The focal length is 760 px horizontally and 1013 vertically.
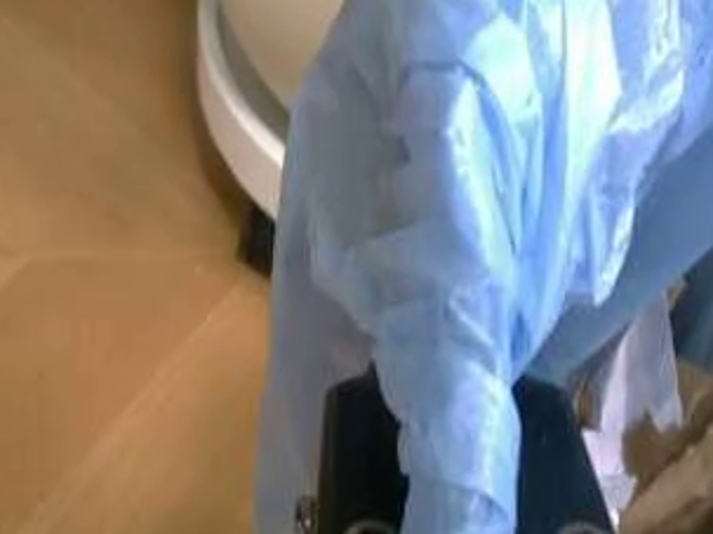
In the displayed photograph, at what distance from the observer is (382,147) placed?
106mm

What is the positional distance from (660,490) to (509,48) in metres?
0.130

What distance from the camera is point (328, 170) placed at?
0.377 ft

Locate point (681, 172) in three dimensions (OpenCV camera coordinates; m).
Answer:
(0.064, -0.014, 0.151)

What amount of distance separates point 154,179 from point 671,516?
22.85 inches

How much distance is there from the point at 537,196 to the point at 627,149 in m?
0.021

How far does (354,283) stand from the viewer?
0.104 metres

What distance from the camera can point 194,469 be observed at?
559 mm

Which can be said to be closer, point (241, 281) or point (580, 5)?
point (580, 5)

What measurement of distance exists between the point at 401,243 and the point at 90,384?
1.756 feet

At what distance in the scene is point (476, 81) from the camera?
0.094 m

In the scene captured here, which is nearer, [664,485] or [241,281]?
[664,485]

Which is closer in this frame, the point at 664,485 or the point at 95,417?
the point at 664,485

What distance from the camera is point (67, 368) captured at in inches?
23.20

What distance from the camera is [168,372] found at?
1.960 feet

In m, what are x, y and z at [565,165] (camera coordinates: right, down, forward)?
(0.028, -0.010, 0.102)

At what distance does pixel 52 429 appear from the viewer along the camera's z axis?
1.843ft

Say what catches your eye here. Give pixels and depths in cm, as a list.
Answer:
- crinkly light-blue bag [509, 264]: 9.6 cm
